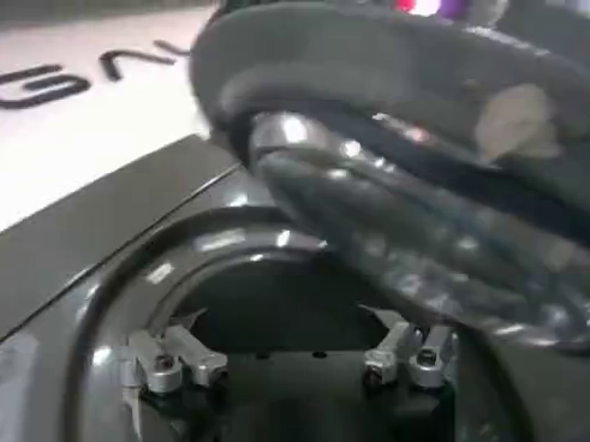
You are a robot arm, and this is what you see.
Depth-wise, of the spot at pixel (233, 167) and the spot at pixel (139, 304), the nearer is the spot at pixel (139, 304).
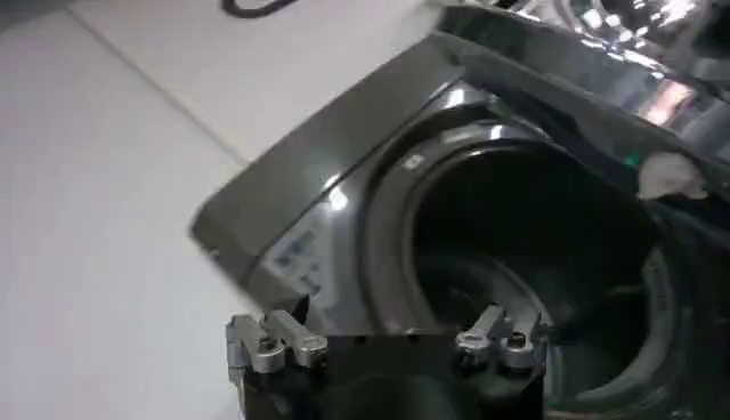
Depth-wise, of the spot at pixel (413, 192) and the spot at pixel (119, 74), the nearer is the spot at pixel (413, 192).
